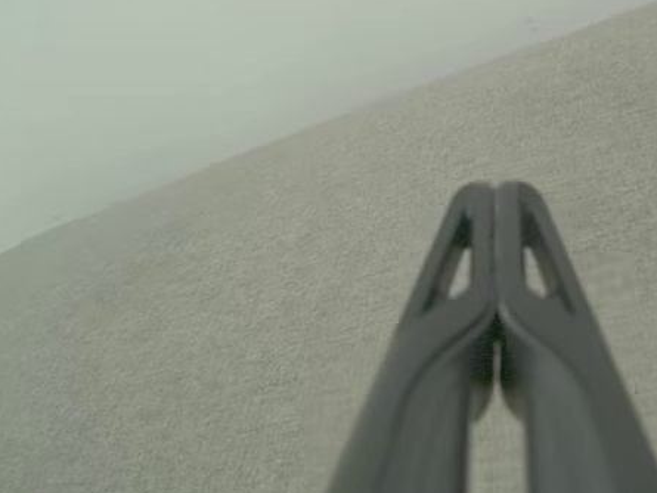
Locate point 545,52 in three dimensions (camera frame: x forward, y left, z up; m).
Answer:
(0.450, -0.141, 0.128)

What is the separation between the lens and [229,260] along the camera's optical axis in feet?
1.48

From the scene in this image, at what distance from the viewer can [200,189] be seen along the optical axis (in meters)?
0.59

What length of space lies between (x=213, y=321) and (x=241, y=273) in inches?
1.34

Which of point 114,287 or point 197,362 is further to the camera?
point 114,287

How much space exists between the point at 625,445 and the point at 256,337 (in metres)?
0.32

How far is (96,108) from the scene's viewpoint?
84.1cm

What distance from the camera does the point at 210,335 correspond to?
399 millimetres

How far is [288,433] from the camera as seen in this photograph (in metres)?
0.31

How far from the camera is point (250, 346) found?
0.37 m

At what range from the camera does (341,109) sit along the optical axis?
750 millimetres

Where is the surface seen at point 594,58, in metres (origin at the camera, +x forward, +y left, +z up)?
(0.401, -0.156, 0.112)

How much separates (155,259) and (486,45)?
0.35 m

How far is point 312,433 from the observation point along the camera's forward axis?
30.4cm

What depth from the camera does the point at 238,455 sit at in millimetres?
323

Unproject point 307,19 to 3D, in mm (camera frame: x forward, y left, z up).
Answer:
(686, 21, 216)

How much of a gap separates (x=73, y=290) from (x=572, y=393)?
52.8cm

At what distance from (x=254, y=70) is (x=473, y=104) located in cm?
35.9

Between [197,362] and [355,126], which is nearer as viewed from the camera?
[197,362]

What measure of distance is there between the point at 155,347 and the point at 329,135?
0.19m

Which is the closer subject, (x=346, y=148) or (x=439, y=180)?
(x=439, y=180)
